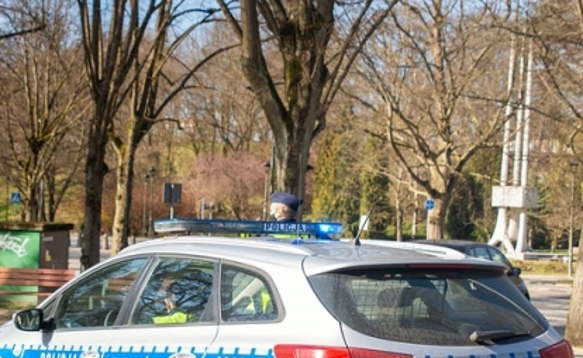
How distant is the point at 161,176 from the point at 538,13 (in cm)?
5087

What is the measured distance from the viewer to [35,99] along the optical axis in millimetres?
39564

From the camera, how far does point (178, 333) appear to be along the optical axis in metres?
6.06

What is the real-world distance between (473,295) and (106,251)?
55.3 meters

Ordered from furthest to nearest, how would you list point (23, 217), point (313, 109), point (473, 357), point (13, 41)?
point (23, 217) → point (13, 41) → point (313, 109) → point (473, 357)

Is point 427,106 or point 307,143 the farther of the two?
point 427,106

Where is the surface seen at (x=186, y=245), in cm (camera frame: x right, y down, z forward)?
(-60, 38, 656)

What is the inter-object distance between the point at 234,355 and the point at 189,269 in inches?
34.5

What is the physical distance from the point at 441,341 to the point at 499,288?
0.66m

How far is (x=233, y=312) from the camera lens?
5818 millimetres

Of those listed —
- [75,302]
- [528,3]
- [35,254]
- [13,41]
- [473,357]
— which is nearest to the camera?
[473,357]

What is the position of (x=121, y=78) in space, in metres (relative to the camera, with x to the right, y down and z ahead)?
(-3.37, -2.00, 22.86)

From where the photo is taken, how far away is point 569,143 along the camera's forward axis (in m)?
35.1

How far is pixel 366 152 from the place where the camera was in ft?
174

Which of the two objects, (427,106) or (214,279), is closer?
(214,279)

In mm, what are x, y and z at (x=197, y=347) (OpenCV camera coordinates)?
(-476, 857, 5845)

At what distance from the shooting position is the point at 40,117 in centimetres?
4054

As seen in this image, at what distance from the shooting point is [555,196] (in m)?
70.2

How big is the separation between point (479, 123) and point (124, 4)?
20549 millimetres

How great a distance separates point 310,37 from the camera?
17.1 metres

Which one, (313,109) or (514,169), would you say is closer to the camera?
(313,109)

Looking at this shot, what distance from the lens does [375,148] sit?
5138 centimetres

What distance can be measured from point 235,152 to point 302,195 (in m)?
57.3
